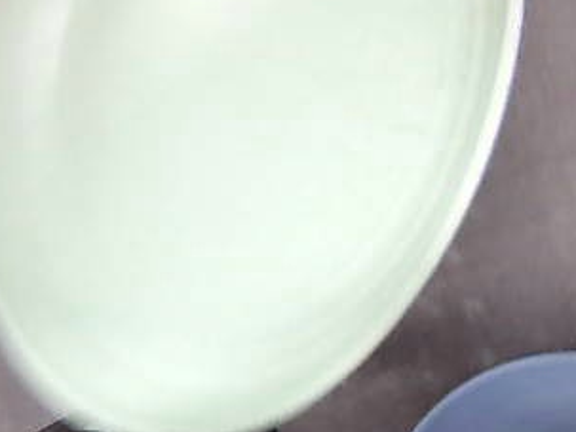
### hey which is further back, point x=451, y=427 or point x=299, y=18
point x=451, y=427

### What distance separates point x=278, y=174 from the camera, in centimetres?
about 25.4 cm

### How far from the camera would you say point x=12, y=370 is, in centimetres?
about 65.6 cm

